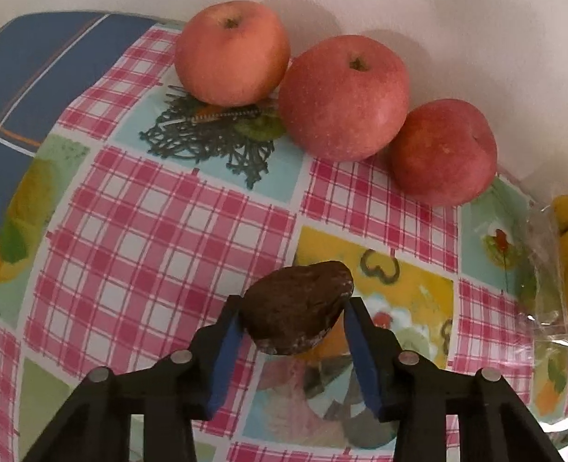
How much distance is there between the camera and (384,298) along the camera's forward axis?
15.1cm

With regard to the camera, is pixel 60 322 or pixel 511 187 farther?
pixel 511 187

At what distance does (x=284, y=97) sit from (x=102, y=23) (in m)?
0.215

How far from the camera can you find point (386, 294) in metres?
0.152

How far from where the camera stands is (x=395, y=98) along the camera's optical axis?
132mm

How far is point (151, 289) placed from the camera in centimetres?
12.3

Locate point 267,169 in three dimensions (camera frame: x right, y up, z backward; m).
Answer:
(-0.009, 0.035, -0.163)

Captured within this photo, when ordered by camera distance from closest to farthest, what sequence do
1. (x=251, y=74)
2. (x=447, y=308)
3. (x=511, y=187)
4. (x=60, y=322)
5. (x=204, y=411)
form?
(x=204, y=411)
(x=60, y=322)
(x=251, y=74)
(x=447, y=308)
(x=511, y=187)

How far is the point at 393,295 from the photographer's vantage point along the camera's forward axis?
0.153m

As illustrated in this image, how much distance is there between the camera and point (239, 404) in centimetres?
11.6

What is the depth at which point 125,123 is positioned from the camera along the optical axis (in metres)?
0.148

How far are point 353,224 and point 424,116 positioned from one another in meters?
0.080

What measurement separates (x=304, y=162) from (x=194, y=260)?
0.288 feet

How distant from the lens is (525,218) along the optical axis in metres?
0.198

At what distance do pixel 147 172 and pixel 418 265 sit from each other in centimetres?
17.0

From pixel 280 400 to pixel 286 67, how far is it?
18.1 centimetres

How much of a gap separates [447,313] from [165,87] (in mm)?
242

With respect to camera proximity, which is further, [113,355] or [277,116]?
[277,116]

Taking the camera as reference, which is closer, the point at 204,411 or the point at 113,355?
the point at 204,411

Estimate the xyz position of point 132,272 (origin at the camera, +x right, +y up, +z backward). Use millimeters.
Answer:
(-73, -20, -123)

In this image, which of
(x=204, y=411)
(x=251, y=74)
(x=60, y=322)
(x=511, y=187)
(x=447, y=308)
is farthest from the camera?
(x=511, y=187)

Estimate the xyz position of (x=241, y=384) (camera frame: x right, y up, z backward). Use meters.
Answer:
(-0.020, -0.072, -0.119)

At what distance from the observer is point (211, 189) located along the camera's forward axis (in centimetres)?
14.9
